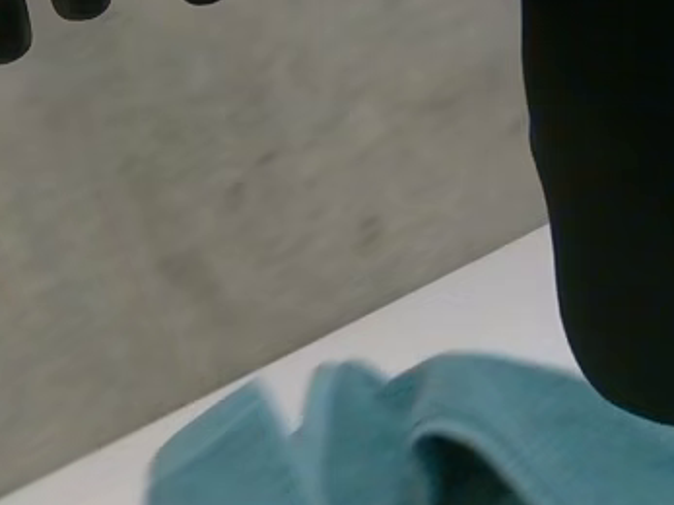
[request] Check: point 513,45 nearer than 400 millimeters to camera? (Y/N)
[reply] N
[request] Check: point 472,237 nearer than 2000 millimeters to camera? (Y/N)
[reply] Y
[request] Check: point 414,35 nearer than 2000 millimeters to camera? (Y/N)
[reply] Y
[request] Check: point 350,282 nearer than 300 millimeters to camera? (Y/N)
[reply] N
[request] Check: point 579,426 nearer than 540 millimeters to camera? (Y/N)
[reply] Y
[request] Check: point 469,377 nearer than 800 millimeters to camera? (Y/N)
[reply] Y
